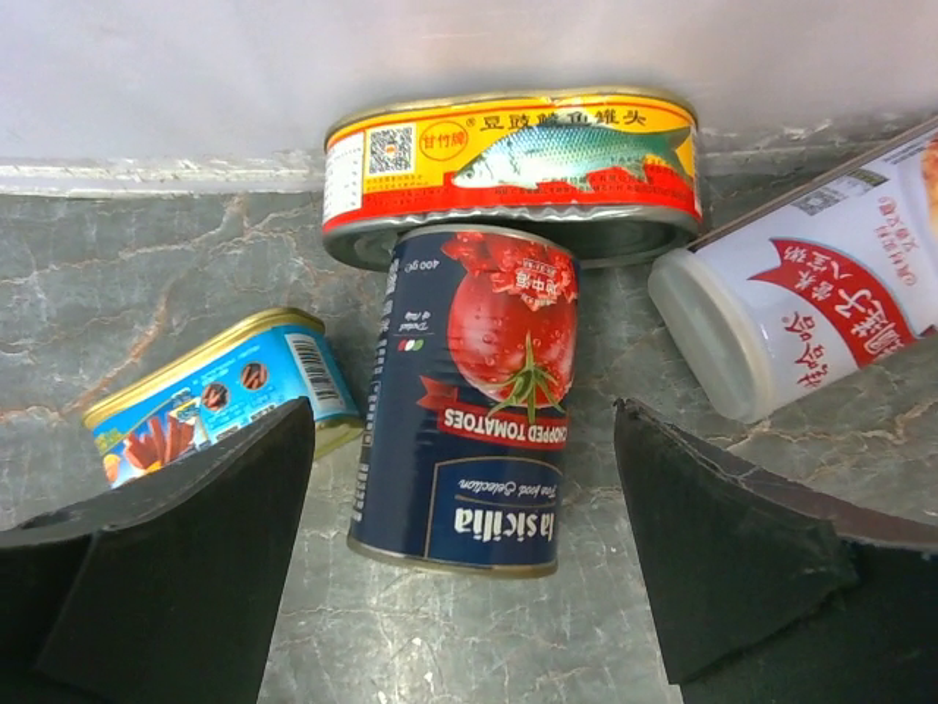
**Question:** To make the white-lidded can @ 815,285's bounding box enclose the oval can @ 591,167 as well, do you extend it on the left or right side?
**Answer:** left

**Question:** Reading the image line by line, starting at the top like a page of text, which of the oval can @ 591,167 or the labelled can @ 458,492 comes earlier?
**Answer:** the oval can

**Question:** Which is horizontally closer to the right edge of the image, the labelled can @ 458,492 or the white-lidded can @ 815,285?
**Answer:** the white-lidded can

